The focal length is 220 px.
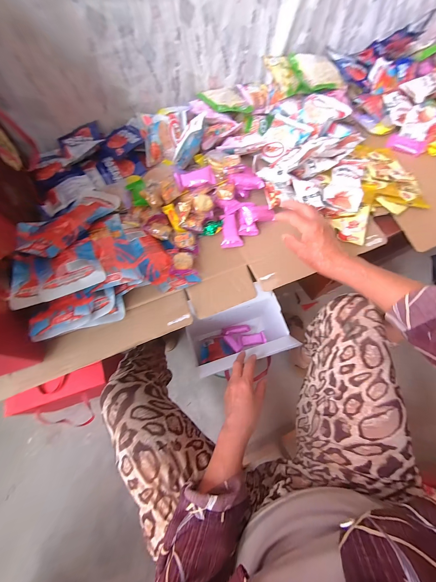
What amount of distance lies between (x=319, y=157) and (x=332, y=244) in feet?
0.98

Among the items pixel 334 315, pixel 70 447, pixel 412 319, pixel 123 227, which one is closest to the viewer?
pixel 412 319

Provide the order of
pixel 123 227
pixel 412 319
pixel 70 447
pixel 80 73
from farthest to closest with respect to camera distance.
pixel 70 447 > pixel 80 73 > pixel 123 227 > pixel 412 319

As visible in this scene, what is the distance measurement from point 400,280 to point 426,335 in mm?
74

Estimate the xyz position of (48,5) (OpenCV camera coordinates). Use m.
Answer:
(-0.329, -0.553, 0.425)

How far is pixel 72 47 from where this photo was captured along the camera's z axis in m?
0.48

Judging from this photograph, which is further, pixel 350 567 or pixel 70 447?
pixel 70 447

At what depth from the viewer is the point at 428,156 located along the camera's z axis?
0.59 meters

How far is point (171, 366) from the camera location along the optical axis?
0.86 meters

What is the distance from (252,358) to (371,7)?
105.7 cm

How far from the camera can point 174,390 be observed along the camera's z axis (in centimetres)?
80.8

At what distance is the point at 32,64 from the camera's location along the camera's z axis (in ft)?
1.55

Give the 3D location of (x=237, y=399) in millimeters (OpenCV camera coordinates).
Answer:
(38, 208, 422)

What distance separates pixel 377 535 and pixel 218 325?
1.943ft

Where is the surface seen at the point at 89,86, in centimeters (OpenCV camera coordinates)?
(-31.6, -50.0, 53.8)

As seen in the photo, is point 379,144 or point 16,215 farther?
point 379,144

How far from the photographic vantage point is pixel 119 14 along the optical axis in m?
0.47

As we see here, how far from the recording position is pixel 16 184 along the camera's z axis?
45.8cm

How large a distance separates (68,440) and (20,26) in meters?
1.04

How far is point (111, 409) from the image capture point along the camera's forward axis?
38.1 cm

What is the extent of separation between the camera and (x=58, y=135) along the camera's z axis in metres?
0.58

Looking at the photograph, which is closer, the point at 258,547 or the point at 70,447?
the point at 258,547

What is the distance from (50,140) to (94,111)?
14.2cm
